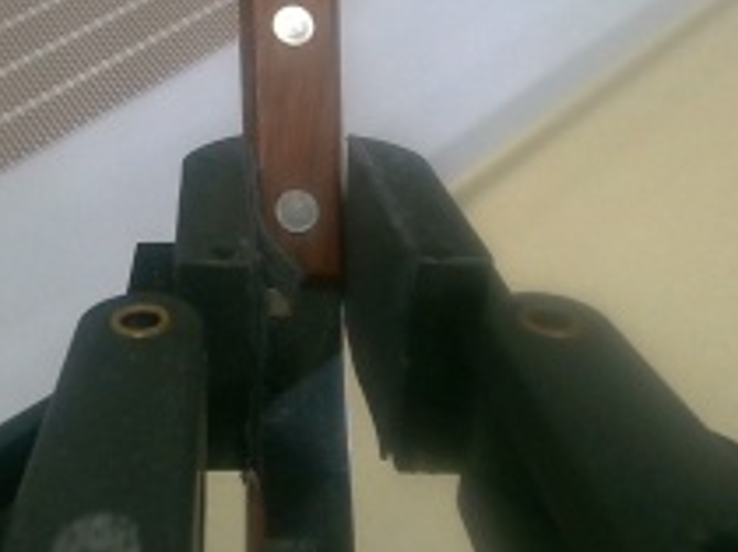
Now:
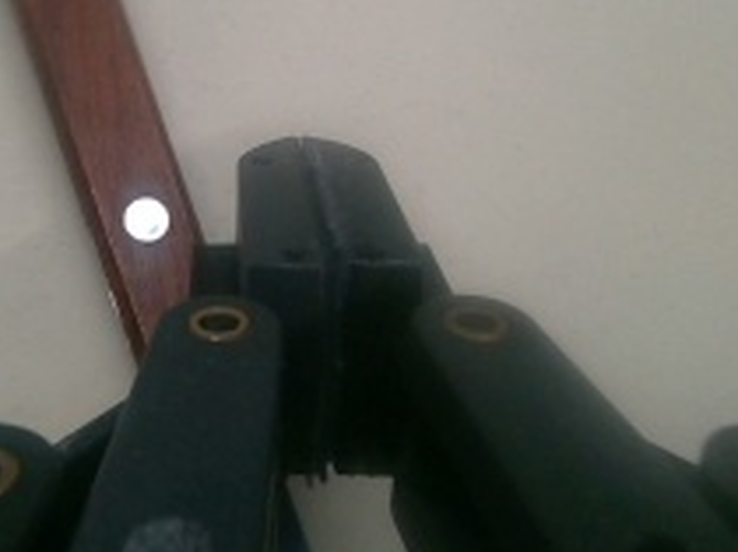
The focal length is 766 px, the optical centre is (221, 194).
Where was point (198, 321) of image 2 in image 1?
on the gripper
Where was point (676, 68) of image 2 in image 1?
hidden
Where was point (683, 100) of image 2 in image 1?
out of view
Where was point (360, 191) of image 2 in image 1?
on the gripper
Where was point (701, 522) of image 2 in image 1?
on the gripper
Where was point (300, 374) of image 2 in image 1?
on the gripper
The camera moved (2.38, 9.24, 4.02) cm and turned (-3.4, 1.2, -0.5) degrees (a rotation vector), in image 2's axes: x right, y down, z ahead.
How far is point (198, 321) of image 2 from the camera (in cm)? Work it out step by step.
In image 1: it moves with the camera, so can't triangulate
Depth by eye ~ 7.4 cm
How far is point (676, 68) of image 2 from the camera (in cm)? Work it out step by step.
In image 1: hidden, so can't triangulate
Depth by eye ~ 14.1 cm
